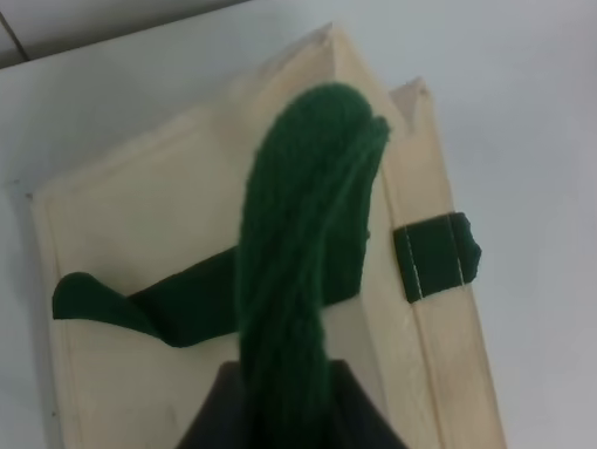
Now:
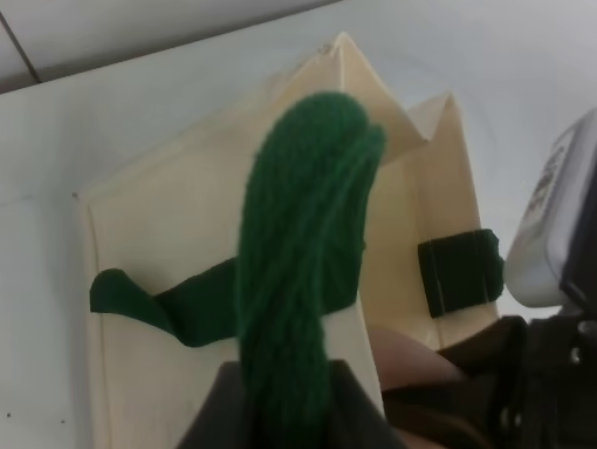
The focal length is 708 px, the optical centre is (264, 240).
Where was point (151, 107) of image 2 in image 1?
[144, 87]
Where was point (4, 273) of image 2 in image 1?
out of view
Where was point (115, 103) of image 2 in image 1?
[106, 83]
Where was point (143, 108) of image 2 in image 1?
[136, 88]
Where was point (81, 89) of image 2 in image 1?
[70, 68]
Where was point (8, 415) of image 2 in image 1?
out of view
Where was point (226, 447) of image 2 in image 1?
on the gripper
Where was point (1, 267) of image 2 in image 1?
out of view
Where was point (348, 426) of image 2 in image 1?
on the gripper
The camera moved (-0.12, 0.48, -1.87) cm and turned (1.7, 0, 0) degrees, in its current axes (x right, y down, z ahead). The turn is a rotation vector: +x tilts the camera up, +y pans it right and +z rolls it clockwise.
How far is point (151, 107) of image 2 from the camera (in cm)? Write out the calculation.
Match in image 1: (144, 87)
Lens distortion: small
Corrected for the turn = (144, 87) rotated by (-1.7, 0, 0) degrees = (145, 109)
Shift in x = 145 - 151 = -6 px, too small to triangulate
Depth by eye ≈ 49.7 cm
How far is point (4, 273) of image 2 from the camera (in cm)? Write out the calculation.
Match in image 1: out of view, so can't triangulate
Depth by eye ≈ 46.8 cm
